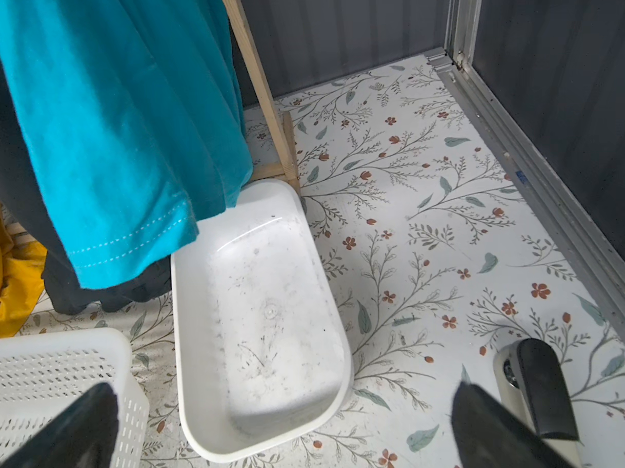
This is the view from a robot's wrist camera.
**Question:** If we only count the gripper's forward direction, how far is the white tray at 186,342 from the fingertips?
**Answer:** about 7.7 inches

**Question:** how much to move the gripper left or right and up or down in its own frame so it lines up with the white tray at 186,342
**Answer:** left: 4.2 inches and down: 7.3 inches

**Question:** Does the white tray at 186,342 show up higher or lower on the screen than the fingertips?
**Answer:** higher

